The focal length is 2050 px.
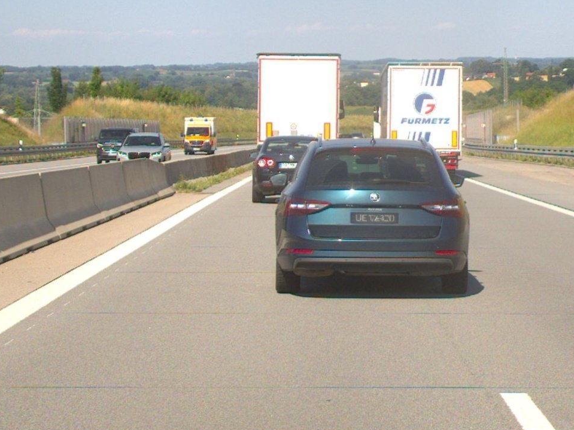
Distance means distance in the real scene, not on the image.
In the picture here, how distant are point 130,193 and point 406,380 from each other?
2660 centimetres

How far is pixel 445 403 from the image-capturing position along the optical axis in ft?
38.4

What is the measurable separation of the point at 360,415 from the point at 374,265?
583 centimetres

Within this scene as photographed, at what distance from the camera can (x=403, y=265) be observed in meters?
16.8

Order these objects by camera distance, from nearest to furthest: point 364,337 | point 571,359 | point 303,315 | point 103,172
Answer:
point 571,359 → point 364,337 → point 303,315 → point 103,172

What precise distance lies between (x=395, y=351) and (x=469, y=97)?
55054mm

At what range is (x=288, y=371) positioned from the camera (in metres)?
13.2

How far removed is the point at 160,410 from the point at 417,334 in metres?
4.66

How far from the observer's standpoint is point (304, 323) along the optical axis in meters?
16.5

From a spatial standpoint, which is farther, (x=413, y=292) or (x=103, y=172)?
(x=103, y=172)

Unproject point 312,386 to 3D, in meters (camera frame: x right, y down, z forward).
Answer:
(0.15, 1.03, 12.43)

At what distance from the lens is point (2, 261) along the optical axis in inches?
920

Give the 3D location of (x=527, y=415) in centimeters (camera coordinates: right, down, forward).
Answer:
(130, 108, 1106)

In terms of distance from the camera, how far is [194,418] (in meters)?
11.0

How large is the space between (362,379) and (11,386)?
2.19 metres

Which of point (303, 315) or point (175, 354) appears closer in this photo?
point (175, 354)

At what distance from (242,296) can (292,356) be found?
16.5ft

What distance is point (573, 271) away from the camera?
22716mm

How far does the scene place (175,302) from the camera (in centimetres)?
1845

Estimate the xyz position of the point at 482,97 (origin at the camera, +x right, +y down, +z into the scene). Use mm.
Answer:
(6556, -3926, 68444)

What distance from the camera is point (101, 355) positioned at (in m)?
14.1

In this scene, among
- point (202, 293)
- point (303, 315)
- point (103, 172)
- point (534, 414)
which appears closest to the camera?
point (534, 414)

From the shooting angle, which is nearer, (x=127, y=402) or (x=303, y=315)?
(x=127, y=402)
